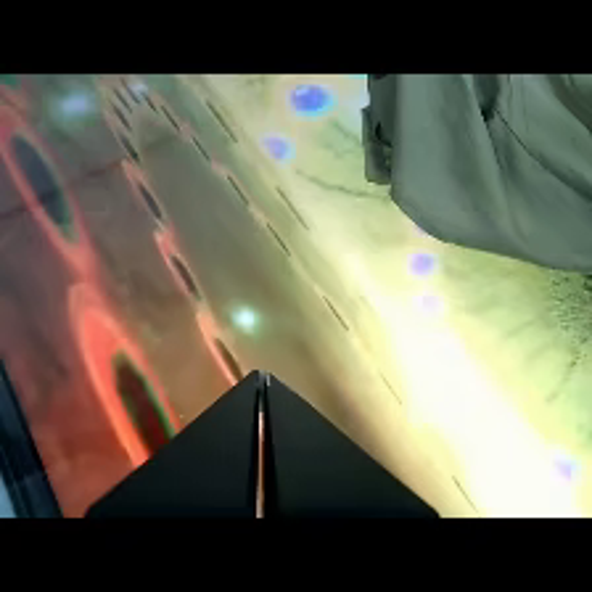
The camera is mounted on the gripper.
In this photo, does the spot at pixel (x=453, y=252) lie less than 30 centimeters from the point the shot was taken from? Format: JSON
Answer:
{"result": false}
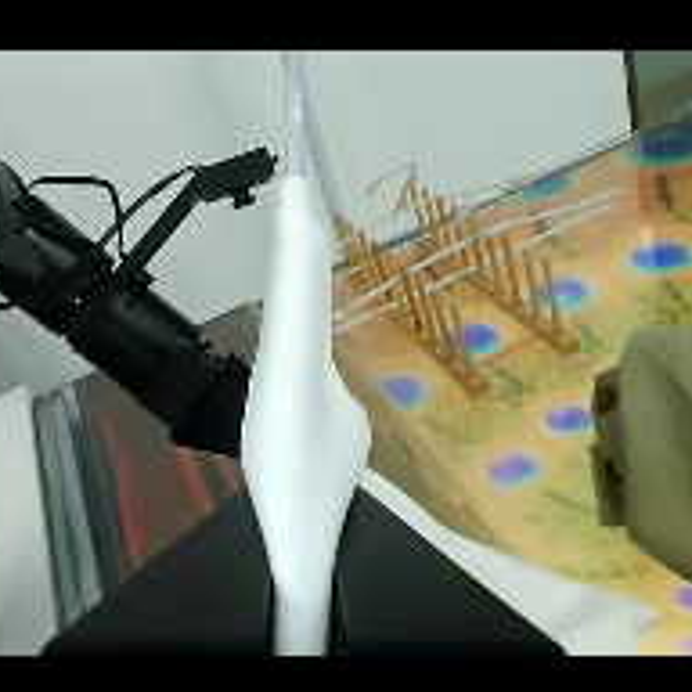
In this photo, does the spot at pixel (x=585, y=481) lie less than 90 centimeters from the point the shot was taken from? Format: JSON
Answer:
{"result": true}
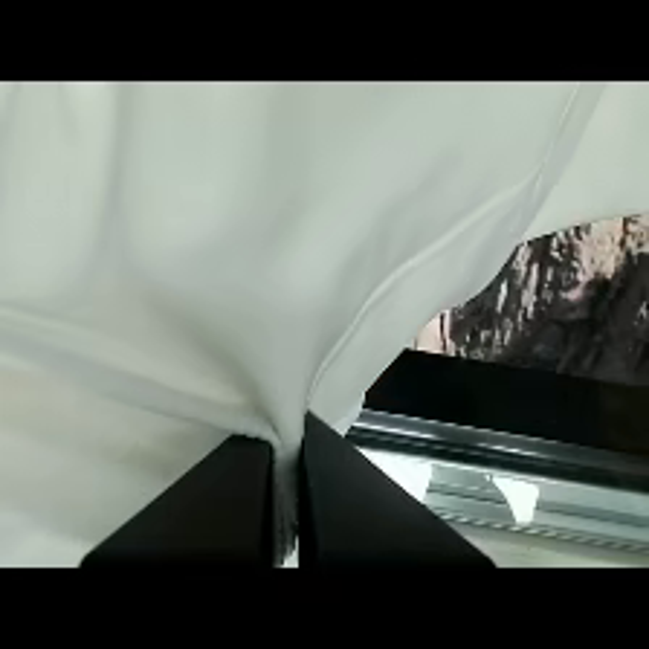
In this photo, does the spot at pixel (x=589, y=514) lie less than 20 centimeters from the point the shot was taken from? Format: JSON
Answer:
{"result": false}
